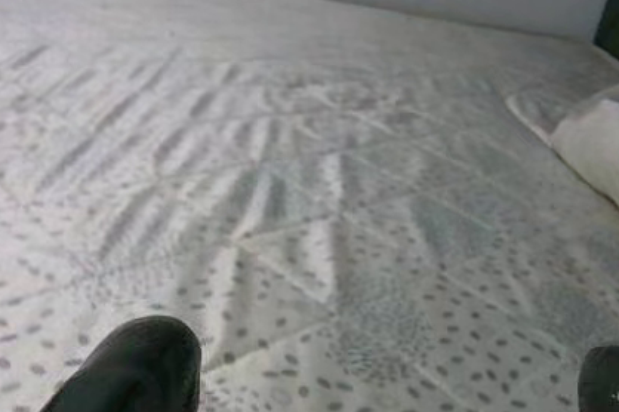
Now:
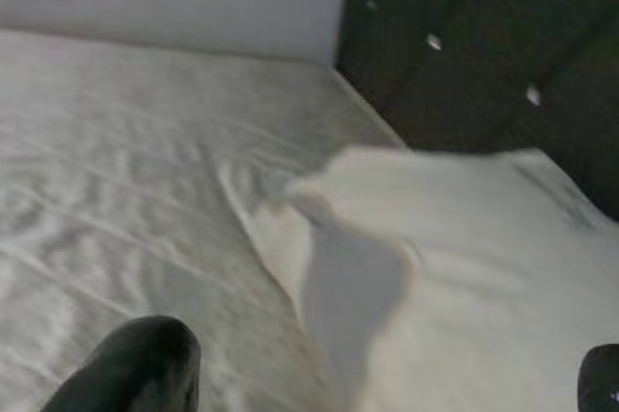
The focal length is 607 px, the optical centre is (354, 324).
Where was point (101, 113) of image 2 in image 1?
[400, 52]
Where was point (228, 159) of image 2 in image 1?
[513, 95]
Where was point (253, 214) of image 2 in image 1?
[548, 130]
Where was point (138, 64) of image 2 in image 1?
[419, 27]
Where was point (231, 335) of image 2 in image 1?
[554, 197]
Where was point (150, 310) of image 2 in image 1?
[481, 169]
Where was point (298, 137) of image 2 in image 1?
[572, 87]
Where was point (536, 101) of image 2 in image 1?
out of view
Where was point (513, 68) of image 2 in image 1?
out of view
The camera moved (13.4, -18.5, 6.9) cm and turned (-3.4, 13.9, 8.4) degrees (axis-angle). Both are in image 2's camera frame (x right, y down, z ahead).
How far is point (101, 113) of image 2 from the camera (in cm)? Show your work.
In image 1: (400, 52)
Lens distortion: small
Corrected for the turn = (400, 52) rotated by (3.4, -13.9, -8.4) degrees = (206, 9)
Parallax in x = 206 − 101 = 105 px
Pixels from centre = 206 − 354 = -148 px
Depth = (focal length × move right − pixels from centre × move ahead) / parallax = (607 × 13.4 − (-148) × 6.9) / 105 = (8133.8 − (-1021.2)) / 105 = 9155 / 105 = 87.2 cm
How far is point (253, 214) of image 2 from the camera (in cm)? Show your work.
In image 1: (548, 130)
Lens distortion: small
Corrected for the turn = (548, 130) rotated by (3.4, -13.9, -8.4) degrees = (366, 83)
Parallax in y = 83 − 214 = -131 px
Pixels from centre = 83 − 324 = -241 px
Depth = (focal length × move down − pixels from centre × move ahead) / parallax = (607 × (-18.5) − (-241) × 6.9) / (-131) = (-11229.5 − (-1662.9)) / (-131) = -9566.6 / (-131) = 73.0 cm
